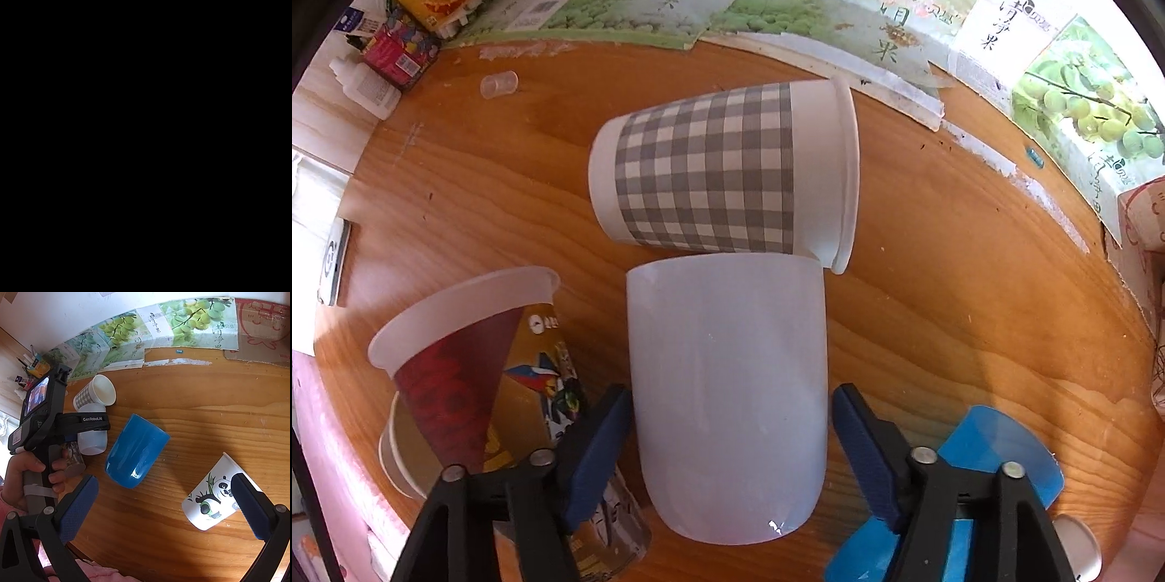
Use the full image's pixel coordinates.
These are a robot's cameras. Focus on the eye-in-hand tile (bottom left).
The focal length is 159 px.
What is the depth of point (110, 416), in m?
0.328
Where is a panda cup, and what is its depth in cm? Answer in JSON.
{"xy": [217, 499], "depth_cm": 15.3}
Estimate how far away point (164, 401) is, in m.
0.292
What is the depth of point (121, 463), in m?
0.217
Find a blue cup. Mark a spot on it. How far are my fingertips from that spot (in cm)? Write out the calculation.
Where the fingertips would meet: at (167, 472), depth ≈ 12.9 cm
Blue cup: at (134, 450), depth ≈ 21.6 cm
Forward = object depth − fingertip depth = 21.6 − 12.9 = 8.7 cm
Right of the fingertips ≈ -4.4 cm
Down from the fingertips ≈ -0.7 cm
Total distance = √(forward² + right² + down²) = √(8.7² + (-4.4)² + (-0.7)²) = 9.8 cm
